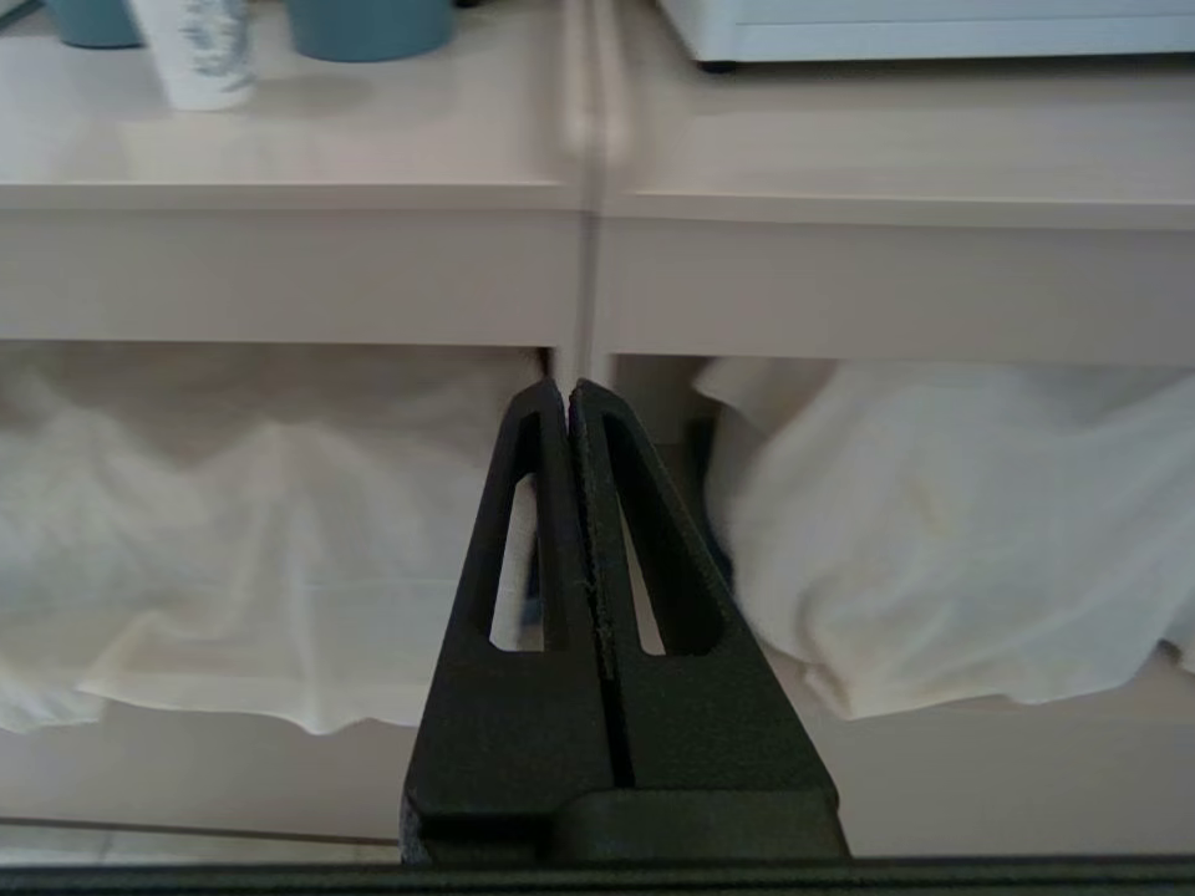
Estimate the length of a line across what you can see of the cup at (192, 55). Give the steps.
True size ≈ 5.5 cm
Edge pixels: (151, 55), (249, 55)
Size in the image = 249 - 151 = 98 px
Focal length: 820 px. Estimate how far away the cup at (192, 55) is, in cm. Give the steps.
Depth = focal length × true size / size in the image = 820 × 5.5 / 98 = 46.0 cm
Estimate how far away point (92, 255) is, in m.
0.449
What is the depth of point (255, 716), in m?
0.801
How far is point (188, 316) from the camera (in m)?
0.477
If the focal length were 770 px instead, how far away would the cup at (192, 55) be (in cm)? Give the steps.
Depth = focal length × true size / size in the image = 770 × 5.5 / 98 = 43.2 cm
